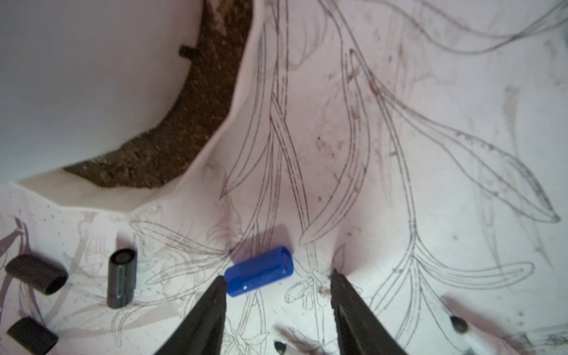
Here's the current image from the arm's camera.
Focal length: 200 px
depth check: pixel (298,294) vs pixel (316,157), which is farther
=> Pixel (298,294)
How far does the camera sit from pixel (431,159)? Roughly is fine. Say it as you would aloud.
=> Three inches
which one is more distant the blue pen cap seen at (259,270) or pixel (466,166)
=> The blue pen cap seen at (259,270)
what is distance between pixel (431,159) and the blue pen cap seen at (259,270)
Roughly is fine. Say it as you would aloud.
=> Three inches
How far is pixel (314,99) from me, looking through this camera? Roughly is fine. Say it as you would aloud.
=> Three inches
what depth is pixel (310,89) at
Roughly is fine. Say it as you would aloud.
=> Three inches
